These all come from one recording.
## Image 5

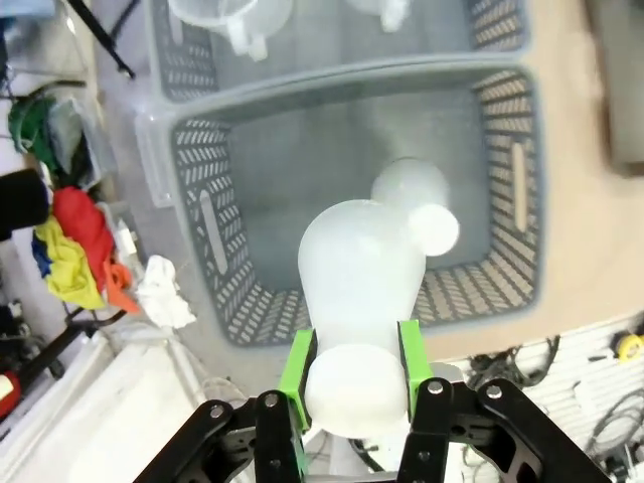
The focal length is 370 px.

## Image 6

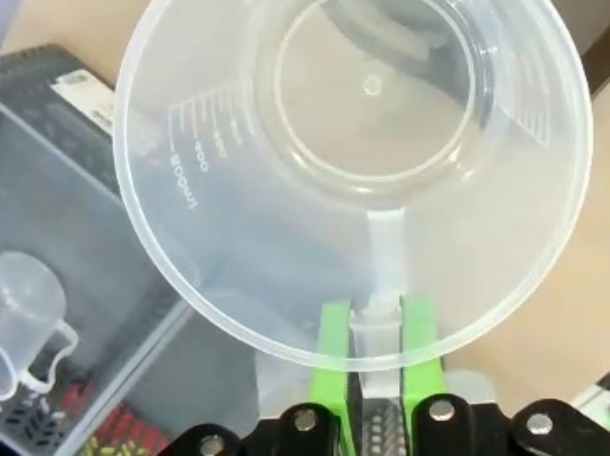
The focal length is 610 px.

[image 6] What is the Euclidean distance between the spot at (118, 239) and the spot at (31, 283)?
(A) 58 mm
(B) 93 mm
B

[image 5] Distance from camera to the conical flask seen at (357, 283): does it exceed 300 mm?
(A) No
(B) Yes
A

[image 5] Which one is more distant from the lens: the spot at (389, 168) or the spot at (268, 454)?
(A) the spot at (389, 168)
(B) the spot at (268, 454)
A

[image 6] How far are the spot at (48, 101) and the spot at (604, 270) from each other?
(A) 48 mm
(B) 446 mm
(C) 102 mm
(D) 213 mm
B

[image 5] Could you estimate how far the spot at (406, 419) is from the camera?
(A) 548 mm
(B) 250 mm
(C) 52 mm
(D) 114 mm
D

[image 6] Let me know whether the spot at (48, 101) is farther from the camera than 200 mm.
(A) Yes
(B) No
A

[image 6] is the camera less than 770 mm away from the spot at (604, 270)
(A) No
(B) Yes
B

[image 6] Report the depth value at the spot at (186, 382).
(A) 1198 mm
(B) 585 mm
B

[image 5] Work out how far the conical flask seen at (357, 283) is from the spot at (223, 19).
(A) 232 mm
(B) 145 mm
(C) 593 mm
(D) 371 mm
A

